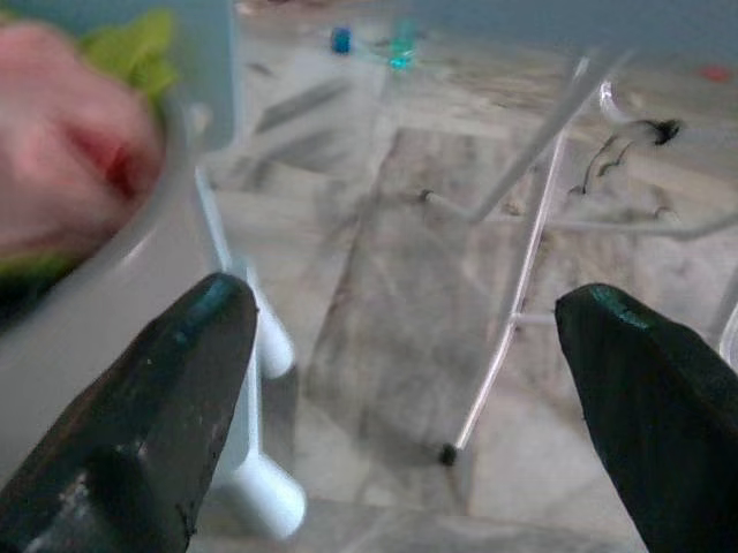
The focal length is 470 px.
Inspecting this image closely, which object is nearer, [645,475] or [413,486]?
[645,475]

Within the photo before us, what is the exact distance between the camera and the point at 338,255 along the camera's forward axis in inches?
37.12

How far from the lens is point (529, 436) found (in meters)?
0.748

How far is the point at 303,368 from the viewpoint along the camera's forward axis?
31.70 inches

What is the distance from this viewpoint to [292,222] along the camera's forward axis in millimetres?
985

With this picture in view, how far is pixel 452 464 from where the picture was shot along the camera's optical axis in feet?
2.345

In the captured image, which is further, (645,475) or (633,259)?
(633,259)

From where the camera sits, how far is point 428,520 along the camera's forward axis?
0.669m

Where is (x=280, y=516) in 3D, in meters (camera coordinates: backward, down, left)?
(-0.598, 0.317, 0.119)

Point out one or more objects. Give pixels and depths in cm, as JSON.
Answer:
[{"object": "marble floor", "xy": [382, 310], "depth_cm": 87.5}]

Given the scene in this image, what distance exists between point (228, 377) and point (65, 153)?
0.216 m

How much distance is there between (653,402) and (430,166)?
1.075 metres

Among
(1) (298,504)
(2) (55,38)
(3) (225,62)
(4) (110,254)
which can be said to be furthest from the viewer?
(1) (298,504)

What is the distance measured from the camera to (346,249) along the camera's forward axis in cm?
95.1

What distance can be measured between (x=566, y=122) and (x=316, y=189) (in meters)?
0.619

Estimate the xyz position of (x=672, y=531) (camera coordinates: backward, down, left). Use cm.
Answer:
(-6.7, 3.8, -4.4)

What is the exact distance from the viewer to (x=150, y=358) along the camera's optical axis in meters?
0.065
